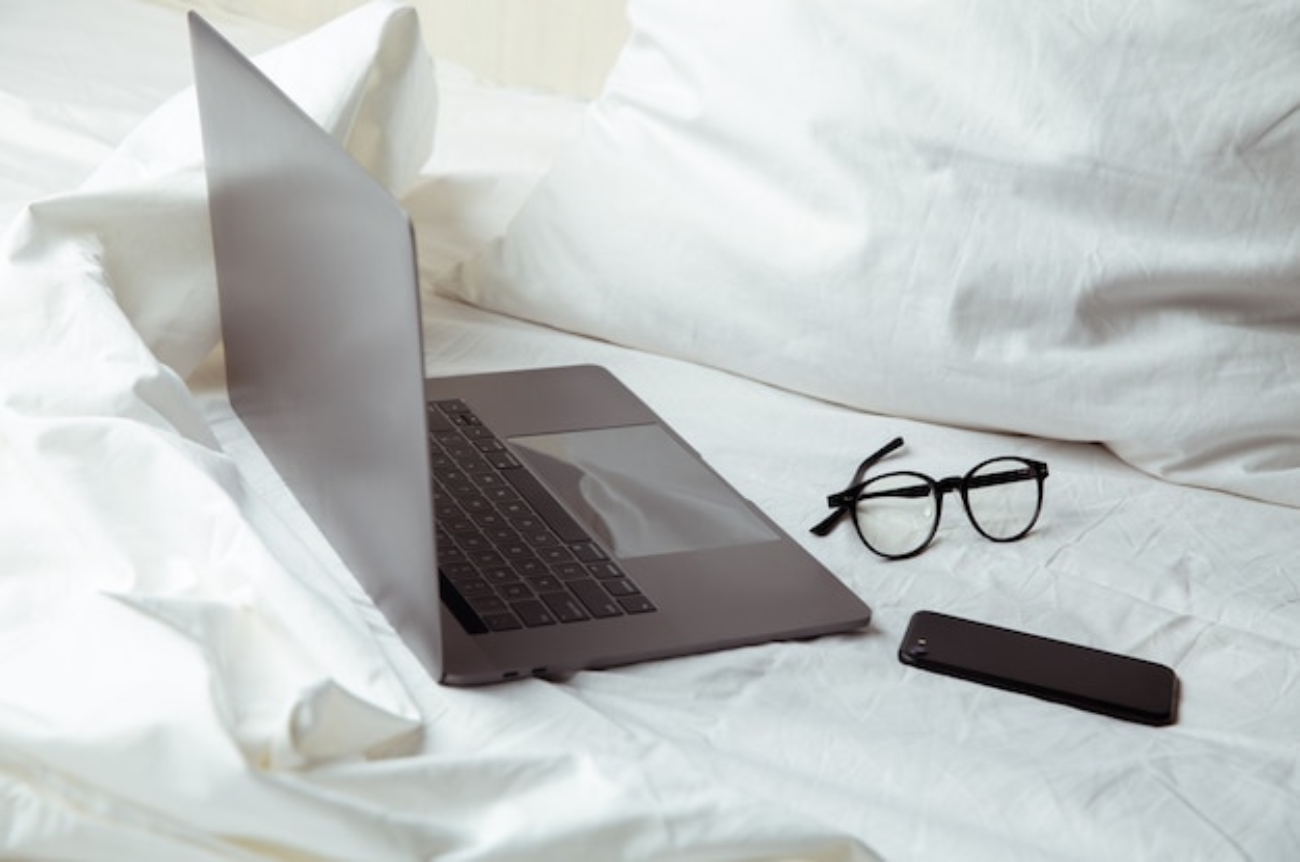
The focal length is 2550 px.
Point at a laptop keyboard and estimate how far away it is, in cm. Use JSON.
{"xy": [511, 539], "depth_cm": 127.7}
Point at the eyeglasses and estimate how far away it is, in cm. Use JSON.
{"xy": [921, 503], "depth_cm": 137.7}
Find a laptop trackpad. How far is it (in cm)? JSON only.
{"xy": [640, 491], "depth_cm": 135.3}
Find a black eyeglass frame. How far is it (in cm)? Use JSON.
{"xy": [935, 491], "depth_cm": 136.5}
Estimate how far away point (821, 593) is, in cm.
127.3
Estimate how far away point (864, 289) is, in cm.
146.4
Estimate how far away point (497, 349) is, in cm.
156.1
